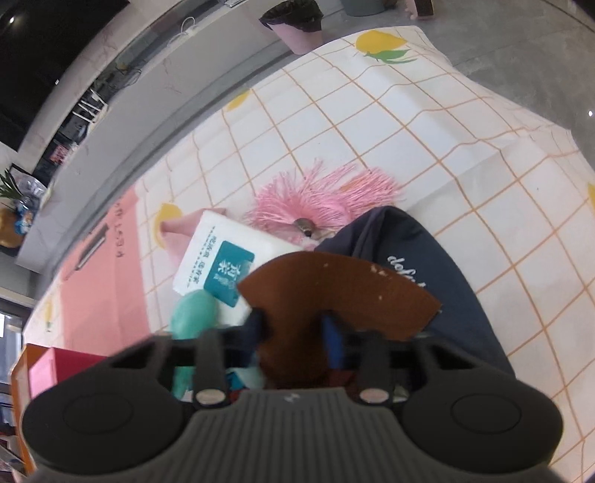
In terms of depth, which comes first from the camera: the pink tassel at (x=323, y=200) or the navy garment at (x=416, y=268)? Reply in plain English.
Closer: the navy garment
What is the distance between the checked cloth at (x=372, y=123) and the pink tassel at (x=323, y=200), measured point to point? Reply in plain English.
I'd say 8.7 cm.
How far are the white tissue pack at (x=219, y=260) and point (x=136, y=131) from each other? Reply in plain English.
I'd say 156.0 cm.
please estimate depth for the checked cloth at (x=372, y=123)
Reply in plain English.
Depth: 22.3 cm.
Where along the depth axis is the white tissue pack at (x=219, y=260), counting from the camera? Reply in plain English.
18.7 cm or so.
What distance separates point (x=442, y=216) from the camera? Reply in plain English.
That's 16.9 cm.
